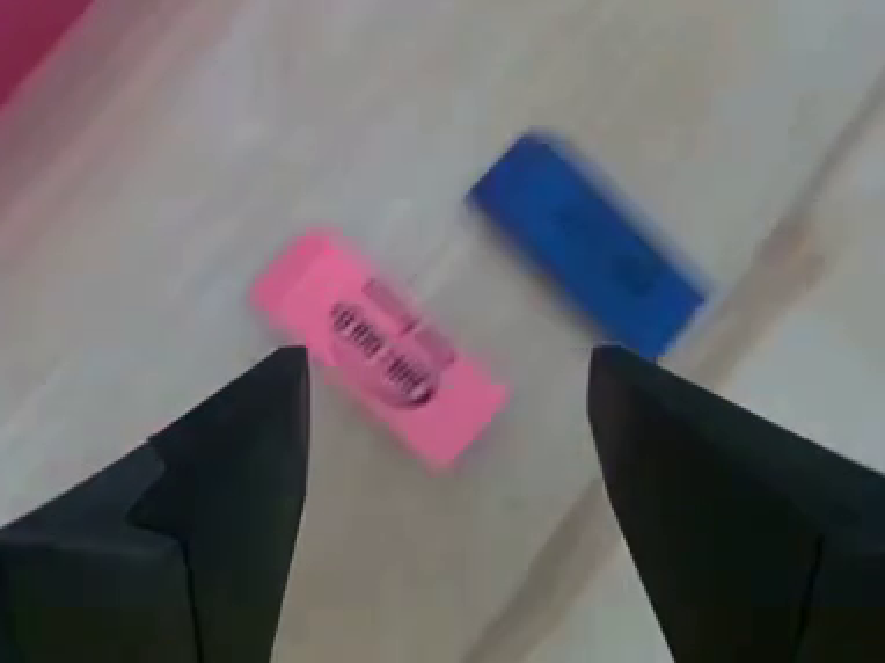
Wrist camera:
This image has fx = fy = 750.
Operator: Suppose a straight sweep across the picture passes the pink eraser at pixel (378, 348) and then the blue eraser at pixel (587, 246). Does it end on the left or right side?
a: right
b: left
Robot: a: right
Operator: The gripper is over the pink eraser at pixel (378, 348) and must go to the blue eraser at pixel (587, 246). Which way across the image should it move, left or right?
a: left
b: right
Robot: b: right
